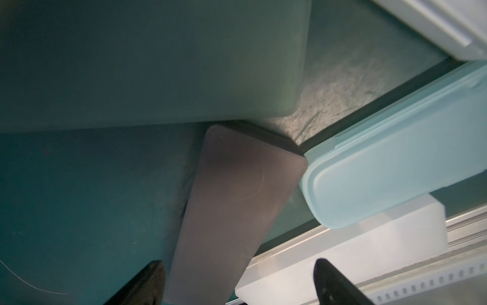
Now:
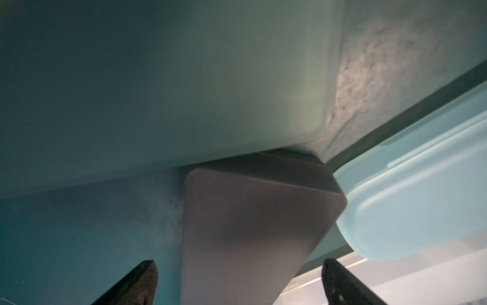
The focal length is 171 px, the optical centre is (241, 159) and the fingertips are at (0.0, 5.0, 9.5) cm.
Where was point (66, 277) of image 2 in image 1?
[66, 233]
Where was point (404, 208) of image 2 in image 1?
[346, 179]
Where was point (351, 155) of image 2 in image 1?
[315, 143]
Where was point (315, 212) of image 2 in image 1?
[286, 169]
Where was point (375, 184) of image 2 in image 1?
[328, 161]
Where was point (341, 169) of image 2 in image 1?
[308, 151]
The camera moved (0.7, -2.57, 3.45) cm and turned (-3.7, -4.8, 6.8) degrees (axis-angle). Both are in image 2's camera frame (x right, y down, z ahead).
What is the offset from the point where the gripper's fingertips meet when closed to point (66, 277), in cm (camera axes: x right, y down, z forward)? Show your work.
Same point in image 1: (66, 233)
Lens distortion: small
With the camera's turn undone = (66, 233) rotated by (3.7, 4.8, -6.8) degrees = (105, 233)
Disparity in y = 233 - 277 = -44 px
Pixels from centre = 233 - 159 = 74 px
Depth = (focal length * move down - pixels from centre * move ahead) / disparity = (171 * (-2.57) - 74 * 3.45) / (-44) = (-439.47 - 255.3) / (-44) = -694.77 / (-44) = 15.8 cm
Right of the camera ~ -16.3 cm
Down from the camera ~ 10.2 cm
From the fingertips = (right, down, depth) - fingertips = (-16.3, 10.2, 15.8) - (0.0, 5.0, 9.5) = (-16.3, 5.2, 6.3) cm
Between the fingers? no
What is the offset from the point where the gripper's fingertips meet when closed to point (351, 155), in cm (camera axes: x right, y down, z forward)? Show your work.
Same point in image 1: (315, 143)
Lens distortion: small
With the camera's turn undone = (315, 143) rotated by (3.7, 4.8, -6.8) degrees = (330, 121)
Disparity in y = 121 - 155 = -34 px
Pixels from centre = 121 - 159 = -38 px
Depth = (focal length * move down - pixels from centre * move ahead) / disparity = (171 * (-2.57) - (-38) * 3.45) / (-34) = (-439.47 - (-131.1)) / (-34) = -308.37 / (-34) = 9.1 cm
Right of the camera = (x - centre x) * depth / focal length = (351 - 241) * 9.1 / 171 = 5.9 cm
Down from the camera = (y - centre y) * depth / focal length = (155 - 159) * 9.1 / 171 = -0.2 cm
From the fingertips = (right, down, depth) - fingertips = (5.9, -0.2, 9.1) - (0.0, 5.0, 9.5) = (5.9, -5.2, -0.4) cm
Between the fingers? no
